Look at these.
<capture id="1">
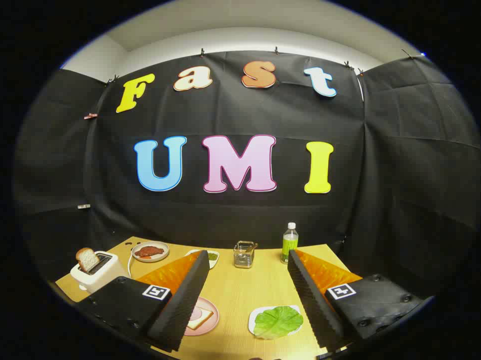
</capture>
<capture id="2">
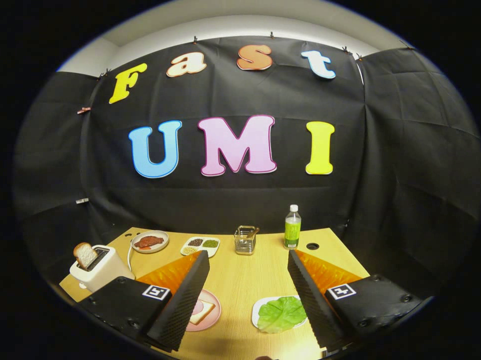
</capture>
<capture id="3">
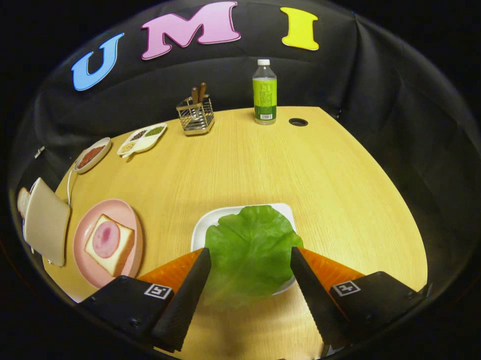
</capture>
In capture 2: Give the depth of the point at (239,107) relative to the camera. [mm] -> 768 mm.
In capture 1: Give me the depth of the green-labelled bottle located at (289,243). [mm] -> 603 mm.
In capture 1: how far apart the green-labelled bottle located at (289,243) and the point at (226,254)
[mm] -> 337 mm.
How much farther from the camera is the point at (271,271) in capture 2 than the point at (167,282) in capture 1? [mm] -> 407 mm.
